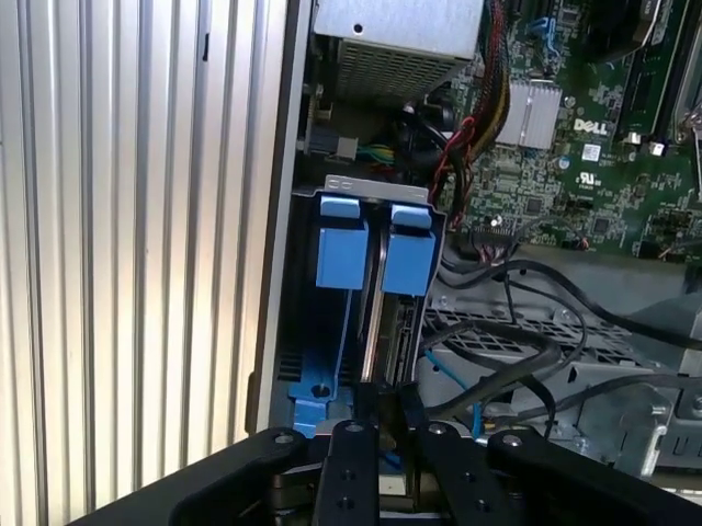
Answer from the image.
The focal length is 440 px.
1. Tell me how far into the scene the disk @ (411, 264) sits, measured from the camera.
Close to 190 millimetres.
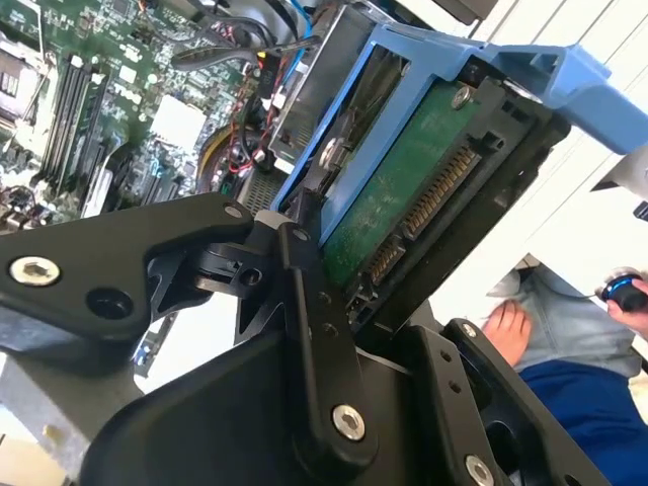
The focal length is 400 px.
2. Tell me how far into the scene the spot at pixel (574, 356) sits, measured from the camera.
Close to 801 millimetres.
